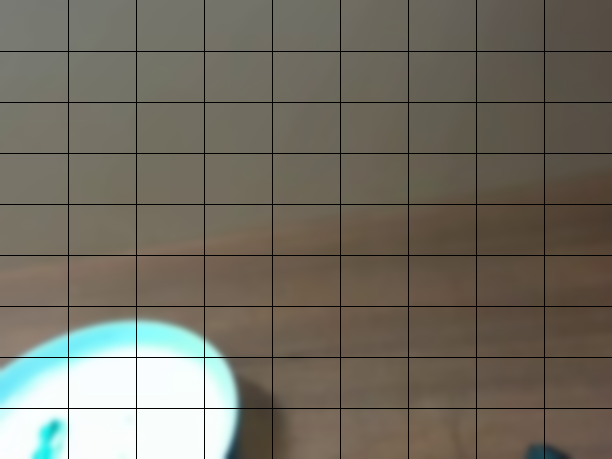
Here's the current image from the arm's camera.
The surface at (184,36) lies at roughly 0.550 metres from the camera.
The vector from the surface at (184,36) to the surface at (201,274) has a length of 0.219 metres.
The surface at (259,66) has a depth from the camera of 0.567 metres.
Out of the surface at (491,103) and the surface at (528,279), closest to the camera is the surface at (528,279).
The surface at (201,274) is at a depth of 0.561 metres.
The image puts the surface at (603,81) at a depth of 0.596 metres.
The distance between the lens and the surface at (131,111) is 0.574 metres.
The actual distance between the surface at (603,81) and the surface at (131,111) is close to 0.438 metres.
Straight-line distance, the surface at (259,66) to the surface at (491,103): 0.220 metres.
